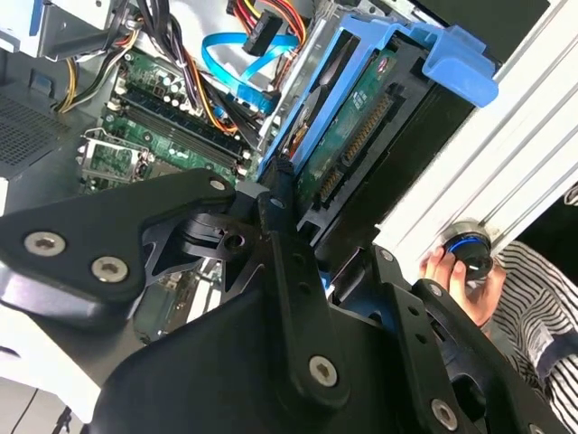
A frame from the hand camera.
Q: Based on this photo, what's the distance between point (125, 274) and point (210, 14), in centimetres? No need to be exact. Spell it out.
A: Thirty-six centimetres
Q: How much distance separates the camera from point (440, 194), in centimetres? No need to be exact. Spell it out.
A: Forty-six centimetres
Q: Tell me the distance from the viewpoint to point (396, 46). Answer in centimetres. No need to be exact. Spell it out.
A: Eleven centimetres
